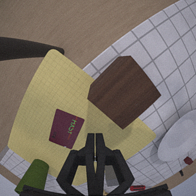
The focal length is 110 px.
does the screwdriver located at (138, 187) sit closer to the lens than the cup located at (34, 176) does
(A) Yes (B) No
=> B
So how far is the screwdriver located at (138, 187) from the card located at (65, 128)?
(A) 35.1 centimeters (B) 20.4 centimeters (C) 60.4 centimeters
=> A
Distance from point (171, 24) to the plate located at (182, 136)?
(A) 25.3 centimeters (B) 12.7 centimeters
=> A
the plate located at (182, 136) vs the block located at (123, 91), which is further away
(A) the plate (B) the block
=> A
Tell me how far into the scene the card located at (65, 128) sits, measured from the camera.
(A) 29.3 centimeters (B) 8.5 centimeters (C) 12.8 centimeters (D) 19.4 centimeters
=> D
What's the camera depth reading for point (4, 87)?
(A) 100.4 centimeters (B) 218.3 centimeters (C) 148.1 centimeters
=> A
